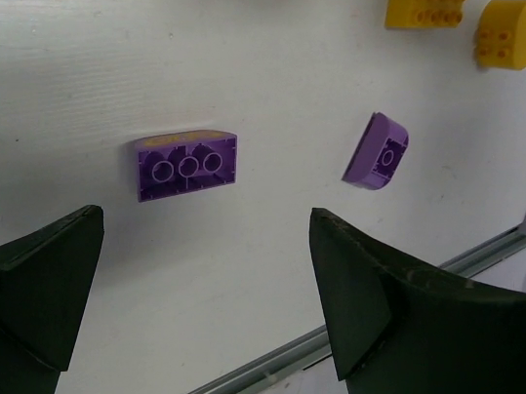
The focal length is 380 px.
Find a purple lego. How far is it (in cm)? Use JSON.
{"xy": [189, 161], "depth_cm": 22.5}
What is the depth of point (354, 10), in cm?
27.3
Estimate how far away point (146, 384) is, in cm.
30.0
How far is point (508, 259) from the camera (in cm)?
58.1
